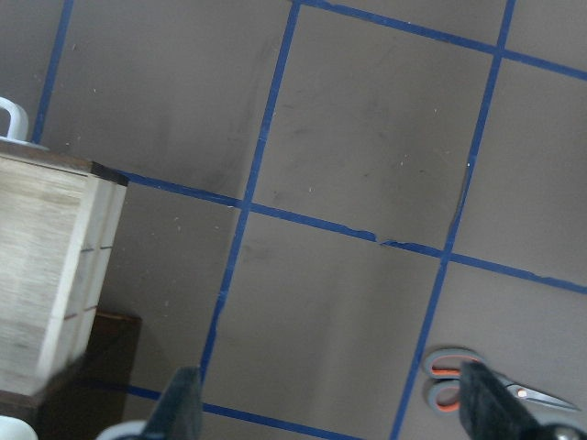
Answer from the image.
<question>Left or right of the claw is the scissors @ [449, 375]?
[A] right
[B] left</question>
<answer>A</answer>
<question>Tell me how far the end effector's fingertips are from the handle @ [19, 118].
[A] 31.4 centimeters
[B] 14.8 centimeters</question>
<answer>A</answer>
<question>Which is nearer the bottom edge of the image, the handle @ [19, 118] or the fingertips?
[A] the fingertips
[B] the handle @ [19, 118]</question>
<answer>A</answer>
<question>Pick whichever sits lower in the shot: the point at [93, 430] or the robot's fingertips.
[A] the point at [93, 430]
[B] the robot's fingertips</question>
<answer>A</answer>
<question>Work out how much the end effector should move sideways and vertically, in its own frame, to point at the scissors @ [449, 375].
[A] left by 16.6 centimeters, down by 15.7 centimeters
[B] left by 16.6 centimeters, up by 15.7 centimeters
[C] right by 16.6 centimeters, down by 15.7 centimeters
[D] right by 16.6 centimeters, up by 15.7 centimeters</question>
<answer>C</answer>
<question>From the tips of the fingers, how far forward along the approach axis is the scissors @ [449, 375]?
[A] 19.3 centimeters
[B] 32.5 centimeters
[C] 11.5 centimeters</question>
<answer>B</answer>
